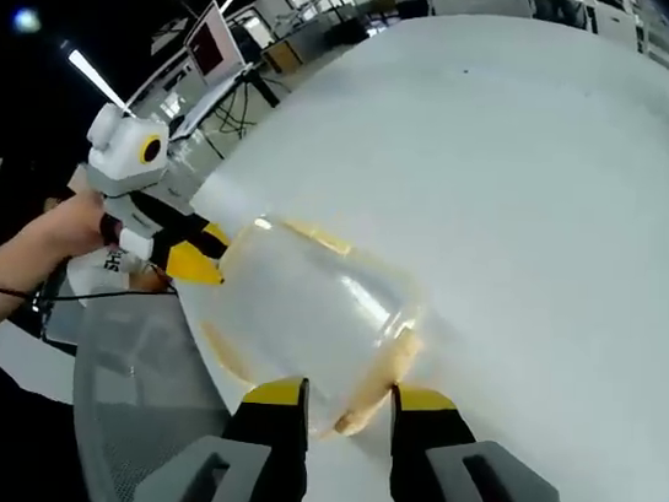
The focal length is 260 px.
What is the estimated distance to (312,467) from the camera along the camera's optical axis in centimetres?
16.2

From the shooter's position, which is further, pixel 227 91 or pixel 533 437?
pixel 227 91

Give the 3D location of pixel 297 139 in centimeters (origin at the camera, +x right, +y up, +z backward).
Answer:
(-6.9, 20.9, -45.1)

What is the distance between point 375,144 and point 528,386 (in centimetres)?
32.1

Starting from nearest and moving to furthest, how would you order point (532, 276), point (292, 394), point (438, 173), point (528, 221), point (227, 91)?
point (292, 394) < point (532, 276) < point (528, 221) < point (438, 173) < point (227, 91)

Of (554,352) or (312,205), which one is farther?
(312,205)

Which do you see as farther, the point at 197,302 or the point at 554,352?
the point at 197,302

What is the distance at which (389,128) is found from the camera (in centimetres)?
33.2

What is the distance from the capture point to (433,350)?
0.170 meters

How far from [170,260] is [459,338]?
0.228m

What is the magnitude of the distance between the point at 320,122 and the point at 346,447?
48.8cm

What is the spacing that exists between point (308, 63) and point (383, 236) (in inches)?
197.46

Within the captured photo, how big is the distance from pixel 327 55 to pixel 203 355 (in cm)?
488.4

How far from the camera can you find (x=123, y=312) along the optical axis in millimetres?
307

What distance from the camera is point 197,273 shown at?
185mm

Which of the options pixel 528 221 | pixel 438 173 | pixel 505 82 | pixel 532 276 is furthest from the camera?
pixel 505 82

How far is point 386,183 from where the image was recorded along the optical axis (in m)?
0.278

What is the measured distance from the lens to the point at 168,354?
295 mm

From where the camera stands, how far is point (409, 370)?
172mm

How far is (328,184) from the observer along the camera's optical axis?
1.075 ft

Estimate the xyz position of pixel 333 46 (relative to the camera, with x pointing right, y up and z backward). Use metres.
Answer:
(-0.064, 3.913, -3.798)

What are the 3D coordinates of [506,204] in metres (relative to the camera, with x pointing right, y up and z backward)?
(0.154, 0.045, -0.195)

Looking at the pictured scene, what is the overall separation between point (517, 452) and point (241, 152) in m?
0.711
